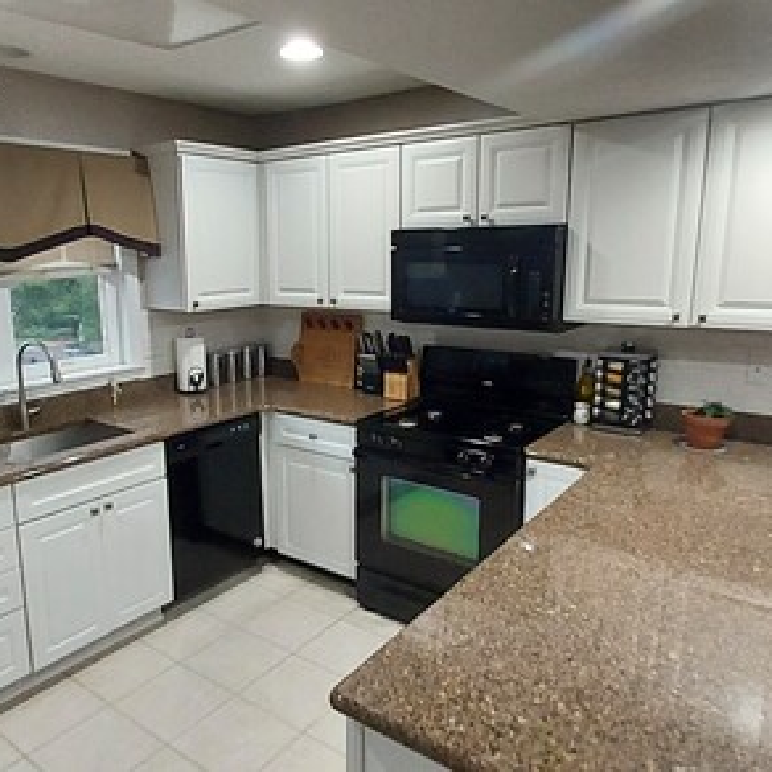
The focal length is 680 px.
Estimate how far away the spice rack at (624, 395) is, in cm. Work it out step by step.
Endpoints: (625, 351), (625, 429)
Actual size ≈ 29.6 cm
Apparent size = 429 − 351 = 78 px
Depth = focal length × actual size / apparent size = 680 × 29.6 / 78 = 258.1 cm
